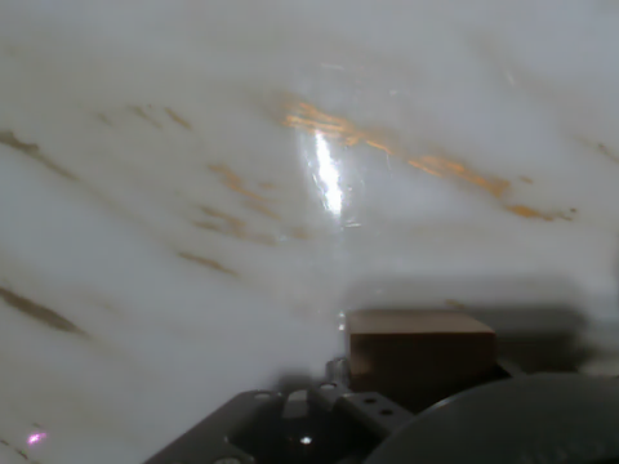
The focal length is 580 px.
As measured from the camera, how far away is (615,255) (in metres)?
0.235

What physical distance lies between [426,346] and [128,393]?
138mm

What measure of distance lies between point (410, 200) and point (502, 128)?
4.8 centimetres

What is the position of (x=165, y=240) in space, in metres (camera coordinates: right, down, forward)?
(-0.062, 0.004, 0.251)

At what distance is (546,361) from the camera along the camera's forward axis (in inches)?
9.32

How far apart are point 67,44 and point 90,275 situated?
0.101 meters

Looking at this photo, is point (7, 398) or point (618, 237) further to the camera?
point (7, 398)

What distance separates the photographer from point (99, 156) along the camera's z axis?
0.254 m

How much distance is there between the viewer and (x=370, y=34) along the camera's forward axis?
245mm

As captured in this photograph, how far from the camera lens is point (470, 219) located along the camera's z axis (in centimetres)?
24.1

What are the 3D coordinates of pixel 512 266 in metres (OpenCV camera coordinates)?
(0.083, 0.014, 0.239)

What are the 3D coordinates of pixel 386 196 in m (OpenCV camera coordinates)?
(0.032, -0.015, 0.244)

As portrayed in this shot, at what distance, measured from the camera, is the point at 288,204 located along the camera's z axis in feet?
0.811

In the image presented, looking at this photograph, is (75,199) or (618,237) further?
(75,199)

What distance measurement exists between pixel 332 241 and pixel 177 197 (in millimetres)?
69

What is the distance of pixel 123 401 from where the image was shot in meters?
0.252

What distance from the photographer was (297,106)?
9.74 inches

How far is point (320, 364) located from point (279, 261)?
47 millimetres

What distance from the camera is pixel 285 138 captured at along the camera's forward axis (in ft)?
0.812

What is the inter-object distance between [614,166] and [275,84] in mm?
143
